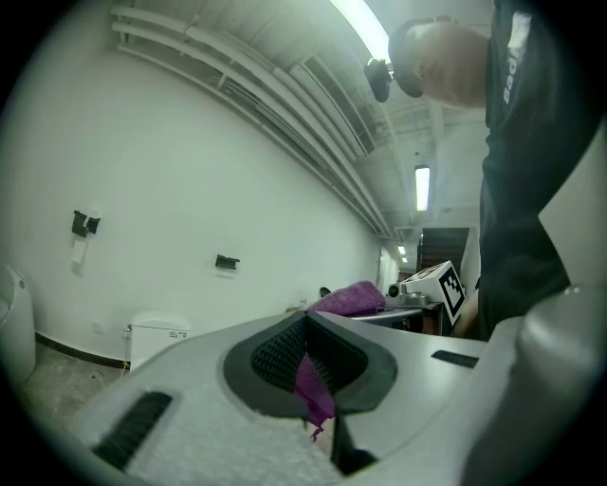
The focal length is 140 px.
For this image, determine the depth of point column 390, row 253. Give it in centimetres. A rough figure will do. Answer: 461 centimetres
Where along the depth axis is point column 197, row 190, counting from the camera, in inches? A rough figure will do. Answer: 38 inches
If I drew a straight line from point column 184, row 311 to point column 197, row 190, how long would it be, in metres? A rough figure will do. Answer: 0.96 metres
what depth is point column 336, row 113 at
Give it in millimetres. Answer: 1156 millimetres
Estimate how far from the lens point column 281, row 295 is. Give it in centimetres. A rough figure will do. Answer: 156 centimetres
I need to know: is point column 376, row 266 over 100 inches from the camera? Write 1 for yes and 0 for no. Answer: 1
